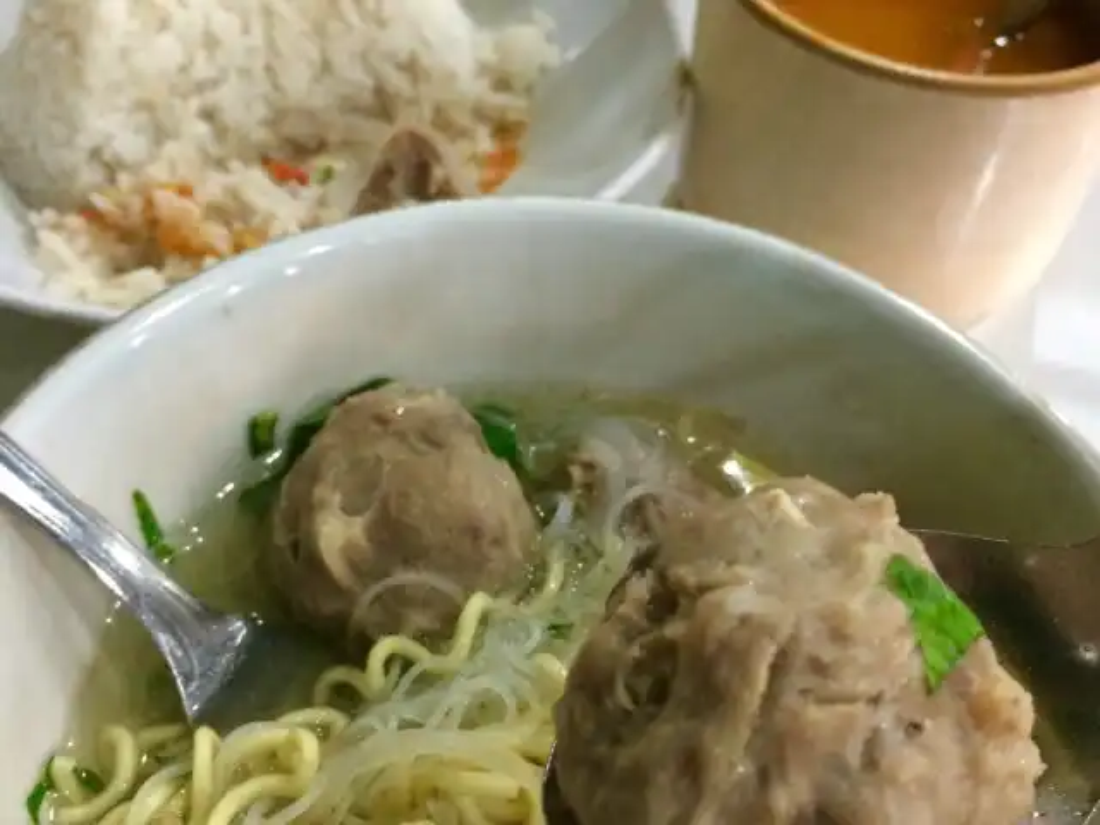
Input: the depth at the meatball at x=397, y=519, in inches? Round it. Say it as you would aloud.
Output: Twelve inches
